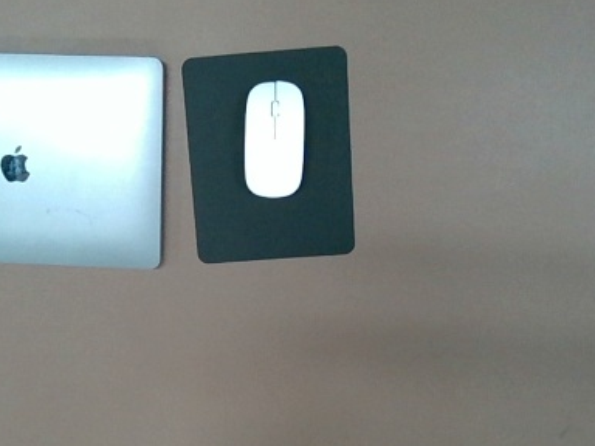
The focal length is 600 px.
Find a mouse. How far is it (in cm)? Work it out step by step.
Position in the image: (273, 109)
Endpoints: (275, 81), (275, 197)
Span in pixels = 197 - 81 = 116 px
Physical span ≈ 11.4 cm
Distance = focal length * physical span / span in pixels = 600 * 11.4 / 116 = 59.0 cm
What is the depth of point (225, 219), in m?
0.63
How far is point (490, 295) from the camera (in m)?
0.63
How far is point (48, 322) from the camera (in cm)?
65.2
